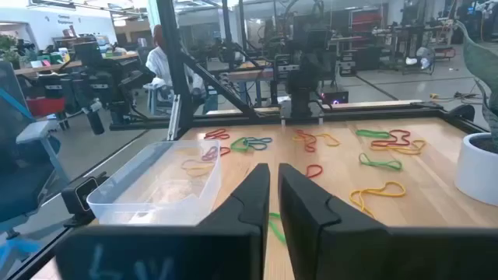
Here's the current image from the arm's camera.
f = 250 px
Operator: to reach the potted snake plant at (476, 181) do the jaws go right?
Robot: yes
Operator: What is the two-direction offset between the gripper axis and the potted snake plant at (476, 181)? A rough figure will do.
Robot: right 12 inches, down 5 inches
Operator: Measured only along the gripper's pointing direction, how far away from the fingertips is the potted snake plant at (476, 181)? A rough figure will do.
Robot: about 8 inches
